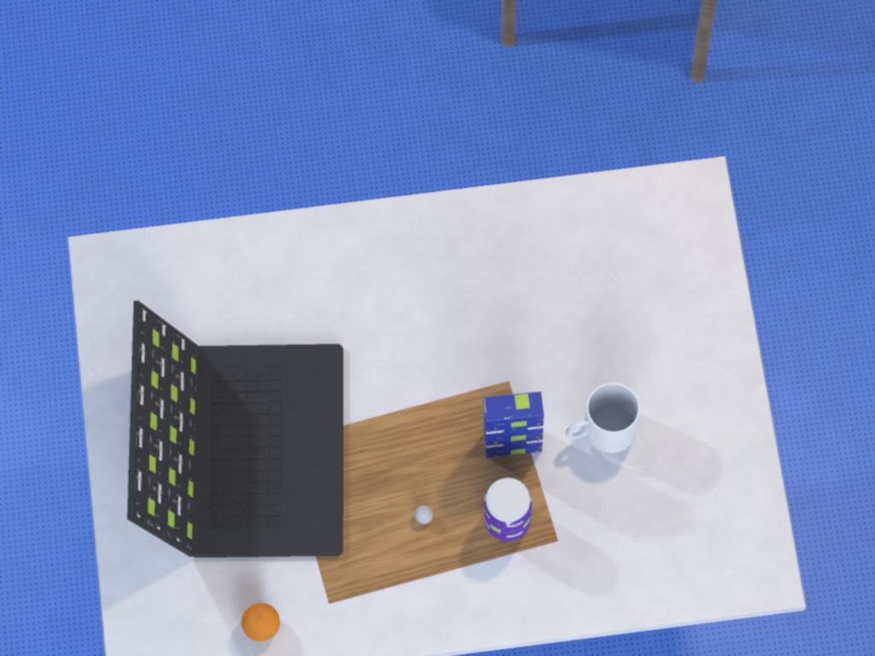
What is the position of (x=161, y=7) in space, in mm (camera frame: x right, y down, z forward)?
(-549, -639, 5792)

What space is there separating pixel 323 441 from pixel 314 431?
0.072ft

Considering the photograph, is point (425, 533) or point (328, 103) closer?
point (425, 533)

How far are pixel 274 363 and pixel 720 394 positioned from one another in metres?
0.718

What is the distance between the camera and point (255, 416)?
4.649 m

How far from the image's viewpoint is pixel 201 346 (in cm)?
469.4

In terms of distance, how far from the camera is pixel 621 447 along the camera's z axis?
15.137 ft

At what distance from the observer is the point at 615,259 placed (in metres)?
4.751

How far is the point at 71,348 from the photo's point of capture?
5.536 m

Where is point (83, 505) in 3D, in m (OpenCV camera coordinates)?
(-0.660, 0.331, 5.424)

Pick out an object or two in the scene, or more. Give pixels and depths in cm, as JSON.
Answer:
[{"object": "mug", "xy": [609, 418], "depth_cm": 464.9}, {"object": "laptop", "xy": [235, 444], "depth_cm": 463.3}]

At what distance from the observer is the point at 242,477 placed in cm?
461.3

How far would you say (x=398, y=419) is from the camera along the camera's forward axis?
15.280ft

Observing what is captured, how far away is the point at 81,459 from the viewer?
5456 mm

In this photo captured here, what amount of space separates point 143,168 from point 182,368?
1.120 m

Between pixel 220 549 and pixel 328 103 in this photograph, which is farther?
pixel 328 103

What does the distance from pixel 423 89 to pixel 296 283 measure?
107.2 centimetres
